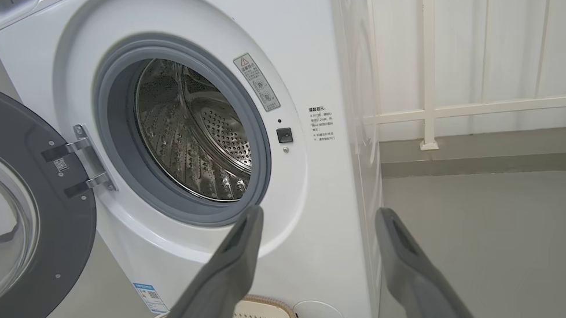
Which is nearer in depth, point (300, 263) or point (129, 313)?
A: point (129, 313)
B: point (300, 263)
B

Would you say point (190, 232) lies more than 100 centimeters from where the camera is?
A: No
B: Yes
A

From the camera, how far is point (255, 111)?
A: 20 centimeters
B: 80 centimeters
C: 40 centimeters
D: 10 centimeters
C

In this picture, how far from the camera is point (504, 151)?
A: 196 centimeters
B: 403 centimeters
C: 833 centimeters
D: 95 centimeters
D

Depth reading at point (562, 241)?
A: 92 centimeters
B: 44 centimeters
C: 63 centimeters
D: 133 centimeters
C

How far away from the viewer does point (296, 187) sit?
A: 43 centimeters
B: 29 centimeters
A

